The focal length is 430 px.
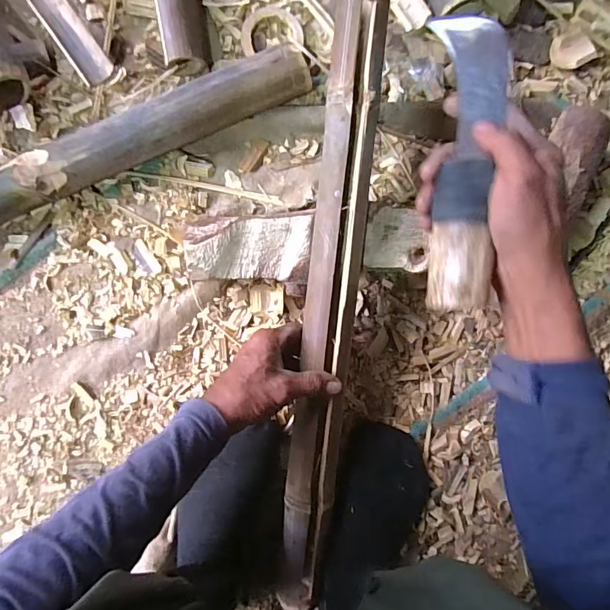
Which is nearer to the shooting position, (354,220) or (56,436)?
(354,220)

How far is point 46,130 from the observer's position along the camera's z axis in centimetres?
51.4

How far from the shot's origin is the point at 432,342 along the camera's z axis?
540mm

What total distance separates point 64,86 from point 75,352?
31.1cm

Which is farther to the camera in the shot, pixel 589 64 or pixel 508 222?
pixel 589 64

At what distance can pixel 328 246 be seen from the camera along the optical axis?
43.7cm

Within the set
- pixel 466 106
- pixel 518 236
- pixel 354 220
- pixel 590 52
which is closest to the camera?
pixel 518 236

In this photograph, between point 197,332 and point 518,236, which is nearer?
point 518,236

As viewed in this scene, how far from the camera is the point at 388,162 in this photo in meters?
0.522

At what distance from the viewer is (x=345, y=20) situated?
0.409m

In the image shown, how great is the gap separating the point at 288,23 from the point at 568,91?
0.366 meters

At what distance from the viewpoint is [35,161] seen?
1.504ft

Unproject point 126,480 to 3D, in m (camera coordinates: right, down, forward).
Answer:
(-0.136, 0.135, 0.340)

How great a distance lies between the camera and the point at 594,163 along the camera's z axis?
471 millimetres

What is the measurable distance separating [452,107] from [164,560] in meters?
0.556

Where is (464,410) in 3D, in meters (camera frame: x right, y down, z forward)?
(0.204, 0.132, 0.536)

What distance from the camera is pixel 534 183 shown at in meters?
0.276

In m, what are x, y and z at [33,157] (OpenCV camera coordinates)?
(-0.278, -0.152, 0.459)

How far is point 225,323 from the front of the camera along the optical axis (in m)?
0.523

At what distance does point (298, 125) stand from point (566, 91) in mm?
352

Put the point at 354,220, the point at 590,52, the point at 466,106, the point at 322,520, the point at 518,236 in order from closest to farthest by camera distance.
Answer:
1. the point at 518,236
2. the point at 466,106
3. the point at 354,220
4. the point at 322,520
5. the point at 590,52

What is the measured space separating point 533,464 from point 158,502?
0.950ft

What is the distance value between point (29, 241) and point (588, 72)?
0.719 metres
